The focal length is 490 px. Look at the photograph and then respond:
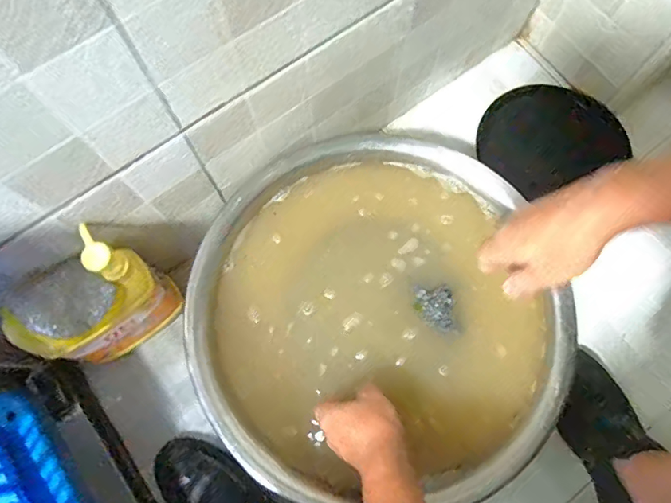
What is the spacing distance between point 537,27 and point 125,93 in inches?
27.44

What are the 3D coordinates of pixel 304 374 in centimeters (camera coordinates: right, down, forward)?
(-3.8, 15.0, 59.0)

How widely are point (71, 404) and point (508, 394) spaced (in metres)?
0.565

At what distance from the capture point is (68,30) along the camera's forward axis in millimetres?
326

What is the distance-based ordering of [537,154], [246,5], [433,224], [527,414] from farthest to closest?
[537,154]
[433,224]
[527,414]
[246,5]

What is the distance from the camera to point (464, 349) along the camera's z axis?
1.933 feet

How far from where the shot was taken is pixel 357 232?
630 millimetres

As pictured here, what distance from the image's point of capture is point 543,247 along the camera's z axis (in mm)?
405

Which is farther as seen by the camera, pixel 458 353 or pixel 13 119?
pixel 458 353

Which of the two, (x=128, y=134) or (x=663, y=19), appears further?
(x=663, y=19)

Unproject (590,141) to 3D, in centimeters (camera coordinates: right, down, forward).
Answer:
(38.0, -16.5, 72.6)

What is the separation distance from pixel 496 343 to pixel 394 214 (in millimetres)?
206

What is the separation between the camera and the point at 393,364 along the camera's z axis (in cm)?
58.7

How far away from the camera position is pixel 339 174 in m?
0.648

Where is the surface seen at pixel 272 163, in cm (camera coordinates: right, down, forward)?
(-8.3, -11.5, 63.4)

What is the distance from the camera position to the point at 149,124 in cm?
44.8

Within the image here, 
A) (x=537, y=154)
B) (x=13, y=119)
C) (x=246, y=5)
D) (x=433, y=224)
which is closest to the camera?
(x=13, y=119)

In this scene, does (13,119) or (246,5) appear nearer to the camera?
(13,119)

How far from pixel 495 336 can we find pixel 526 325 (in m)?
0.040

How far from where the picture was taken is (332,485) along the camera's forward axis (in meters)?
0.546

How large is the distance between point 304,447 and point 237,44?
434 millimetres

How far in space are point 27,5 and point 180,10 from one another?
106 millimetres

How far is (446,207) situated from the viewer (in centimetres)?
64.1
